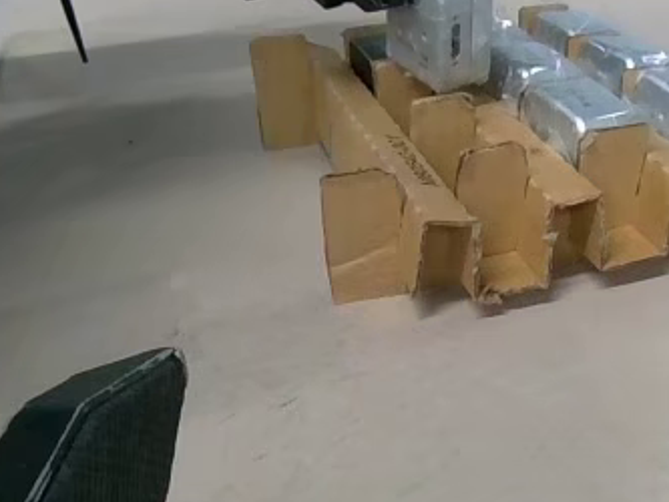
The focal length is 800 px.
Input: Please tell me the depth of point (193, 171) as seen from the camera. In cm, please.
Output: 36.6
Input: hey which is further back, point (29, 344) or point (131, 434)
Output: point (29, 344)
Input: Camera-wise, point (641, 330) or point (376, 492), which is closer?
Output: point (376, 492)
